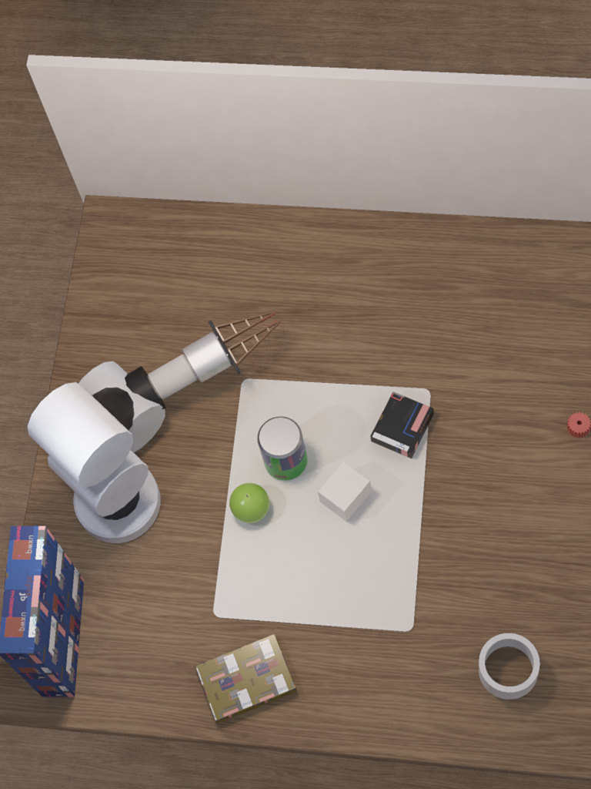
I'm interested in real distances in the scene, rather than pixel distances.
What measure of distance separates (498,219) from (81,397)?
87.9cm

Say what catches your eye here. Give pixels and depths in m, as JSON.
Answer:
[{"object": "block", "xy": [345, 491], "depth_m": 2.626}]

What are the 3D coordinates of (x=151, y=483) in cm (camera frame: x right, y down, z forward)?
(-24.0, 14.9, 268.2)

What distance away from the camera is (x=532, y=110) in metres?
2.55

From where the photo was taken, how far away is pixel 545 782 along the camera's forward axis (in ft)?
11.03

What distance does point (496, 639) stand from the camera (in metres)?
2.51

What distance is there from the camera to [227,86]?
101.72 inches

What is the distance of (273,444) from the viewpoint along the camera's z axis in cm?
260.6

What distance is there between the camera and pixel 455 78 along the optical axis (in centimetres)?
250.8

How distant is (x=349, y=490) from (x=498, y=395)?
316mm

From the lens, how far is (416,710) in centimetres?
252.6

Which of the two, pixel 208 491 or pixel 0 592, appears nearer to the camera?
pixel 208 491

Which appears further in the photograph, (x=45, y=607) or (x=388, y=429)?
(x=388, y=429)

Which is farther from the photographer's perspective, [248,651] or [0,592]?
[0,592]

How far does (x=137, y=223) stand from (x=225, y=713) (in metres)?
0.92

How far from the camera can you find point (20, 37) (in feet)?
13.97

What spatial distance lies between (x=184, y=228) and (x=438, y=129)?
0.54 metres

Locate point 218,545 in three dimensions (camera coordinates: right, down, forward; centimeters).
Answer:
(-12.9, 25.0, 266.5)
